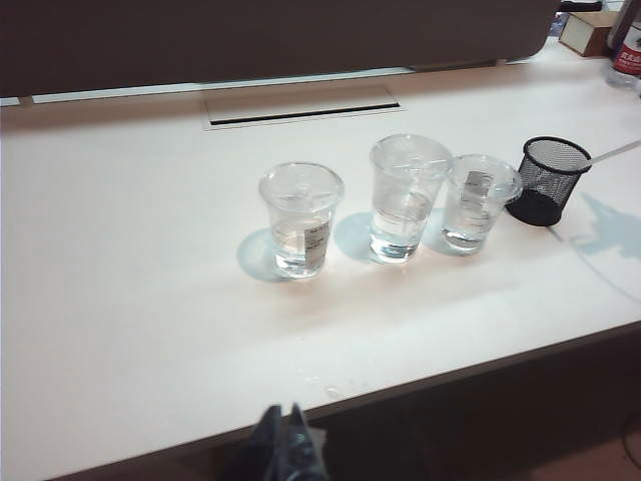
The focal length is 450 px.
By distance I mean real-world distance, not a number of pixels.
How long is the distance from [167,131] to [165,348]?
45.4cm

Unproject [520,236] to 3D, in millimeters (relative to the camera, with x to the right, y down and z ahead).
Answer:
(276, -7, 659)

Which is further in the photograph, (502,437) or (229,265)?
(502,437)

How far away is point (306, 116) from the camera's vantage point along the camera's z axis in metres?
0.875

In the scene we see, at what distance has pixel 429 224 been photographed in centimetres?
66.7

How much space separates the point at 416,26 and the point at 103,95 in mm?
644

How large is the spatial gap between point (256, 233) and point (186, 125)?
31.8cm

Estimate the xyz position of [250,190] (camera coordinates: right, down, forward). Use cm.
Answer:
(-12.1, -7.8, 70.0)

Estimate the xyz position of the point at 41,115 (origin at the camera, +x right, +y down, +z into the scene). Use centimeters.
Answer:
(-51.7, -22.6, 82.1)

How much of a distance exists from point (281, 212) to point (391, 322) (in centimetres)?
18.2

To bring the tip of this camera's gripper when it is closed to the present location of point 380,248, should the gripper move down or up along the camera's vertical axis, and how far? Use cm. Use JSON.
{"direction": "up", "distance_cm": 2.9}

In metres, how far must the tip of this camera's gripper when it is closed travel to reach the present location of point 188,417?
0.390

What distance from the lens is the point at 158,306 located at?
532 millimetres

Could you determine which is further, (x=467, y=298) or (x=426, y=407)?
(x=426, y=407)

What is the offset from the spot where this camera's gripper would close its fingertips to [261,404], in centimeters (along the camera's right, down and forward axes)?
(-5.8, 12.4, 35.9)

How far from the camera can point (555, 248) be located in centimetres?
64.7

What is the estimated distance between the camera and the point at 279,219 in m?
0.509

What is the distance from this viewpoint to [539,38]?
1.071 m

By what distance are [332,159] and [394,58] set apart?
369 mm

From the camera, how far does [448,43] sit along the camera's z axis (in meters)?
1.009

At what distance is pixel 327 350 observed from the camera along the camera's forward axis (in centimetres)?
50.3

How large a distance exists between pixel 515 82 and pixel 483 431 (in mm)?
862

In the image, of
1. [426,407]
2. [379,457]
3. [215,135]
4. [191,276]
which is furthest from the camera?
[426,407]

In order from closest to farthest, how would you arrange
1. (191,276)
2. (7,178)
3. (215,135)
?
1. (191,276)
2. (7,178)
3. (215,135)

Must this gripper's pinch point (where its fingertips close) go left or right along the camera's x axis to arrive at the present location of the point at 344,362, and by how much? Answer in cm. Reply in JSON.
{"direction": "right", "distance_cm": 2.5}

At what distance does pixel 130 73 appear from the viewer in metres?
0.856

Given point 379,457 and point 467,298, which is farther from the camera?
point 379,457
